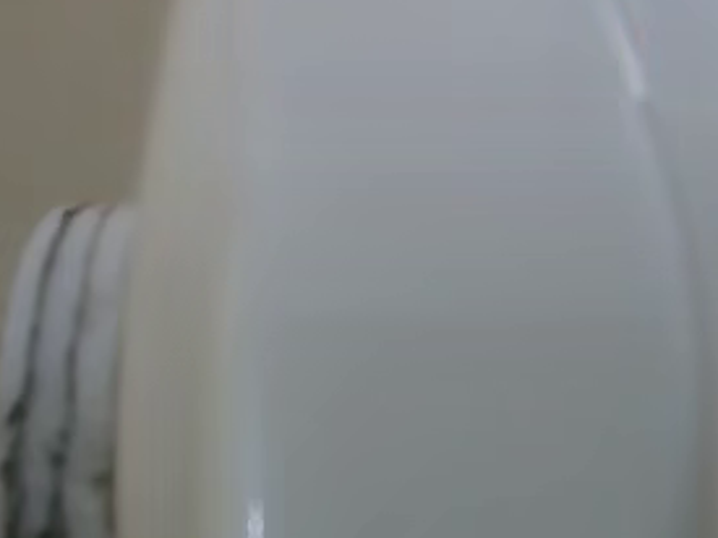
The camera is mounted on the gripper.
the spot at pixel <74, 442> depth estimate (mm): 69
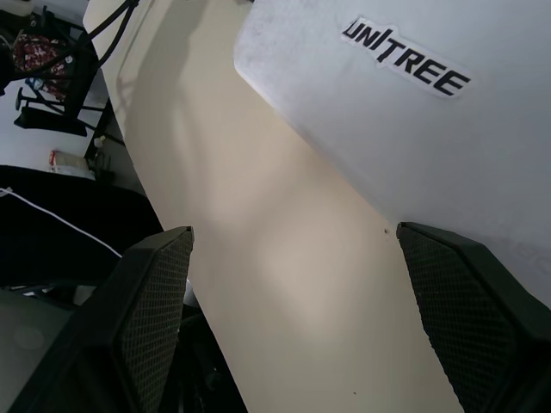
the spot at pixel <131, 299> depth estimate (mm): 61
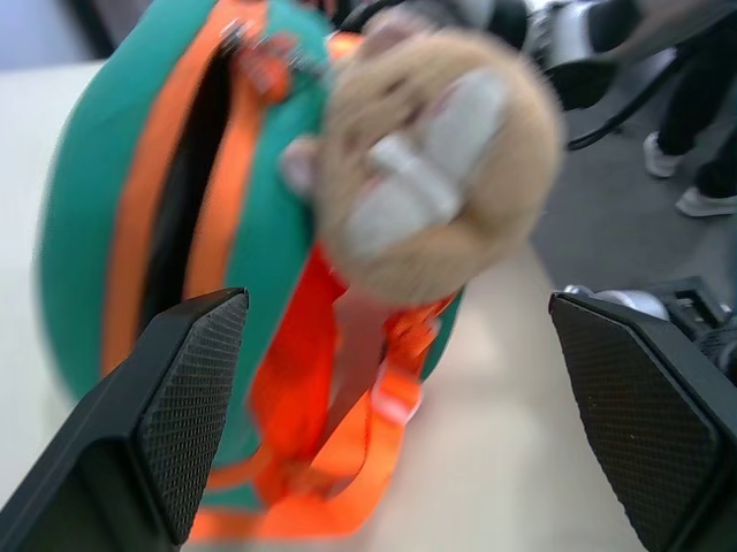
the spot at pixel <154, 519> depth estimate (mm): 63
